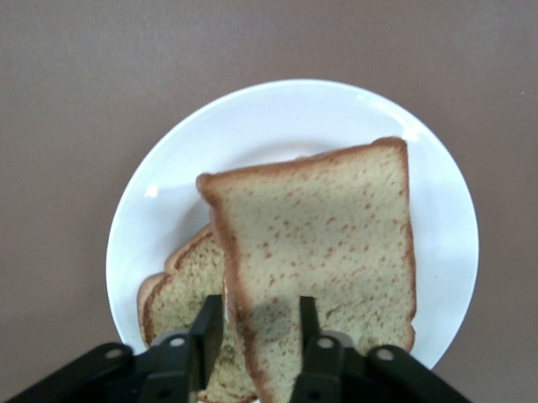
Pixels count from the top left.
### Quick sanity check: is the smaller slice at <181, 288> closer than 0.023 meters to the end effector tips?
No

